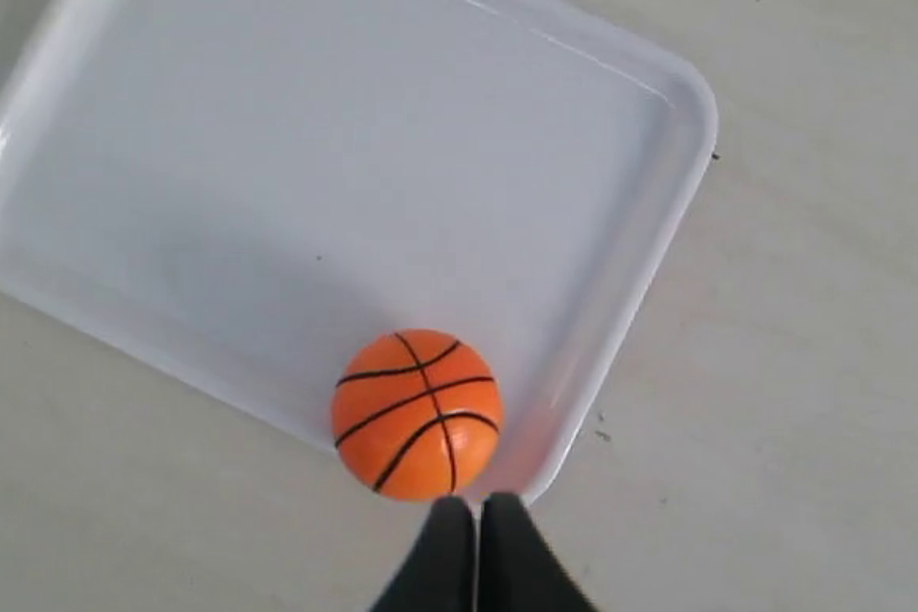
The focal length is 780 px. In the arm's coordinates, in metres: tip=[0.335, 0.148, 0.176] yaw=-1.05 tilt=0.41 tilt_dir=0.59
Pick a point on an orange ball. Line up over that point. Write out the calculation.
Orange ball: pixel (415, 410)
Spot straight below the gripper: (480, 464)
Offset right in the picture ≈ -0.021 m
Offset up in the picture ≈ 0.018 m
Picture right, in the arm's axes = (cos(yaw), sin(yaw)) = (cos(-1.05), sin(-1.05)) = (0.498, -0.867)
Picture up, in the arm's axes = (-sin(yaw), cos(yaw)) = (0.867, 0.498)
Move = offset right × picture right + offset up × picture up = -0.021 × (0.498, -0.867) + 0.018 × (0.867, 0.498) = (0.005, 0.027) m
Goal = tip + move = (0.335, 0.148) + (0.005, 0.027) = (0.340, 0.175) m
Distance to move = √(0.005² + 0.027²) = 0.027 m
Lined up already (within 0.02 m)? 0.027 ≥ 0.02, so no
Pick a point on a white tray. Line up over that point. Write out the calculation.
White tray: pixel (294, 190)
Spot straight below the gripper: (480, 464)
Offset right in the picture ≈ -0.078 m
Offset up in the picture ≈ 0.105 m
Picture right, in the arm's axes = (cos(yaw), sin(yaw)) = (cos(-1.05), sin(-1.05)) = (0.498, -0.867)
Picture up, in the arm's axes = (-sin(yaw), cos(yaw)) = (0.867, 0.498)
Move = offset right × picture right + offset up × picture up = -0.078 × (0.498, -0.867) + 0.105 × (0.867, 0.498) = (0.052, 0.120) m
Goal = tip + move = (0.335, 0.148) + (0.052, 0.120) = (0.387, 0.268) m
Distance to move = √(0.052² + 0.120²) = 0.131 m
Lined up already (within 0.02 m)? 0.131 ≥ 0.02, so no
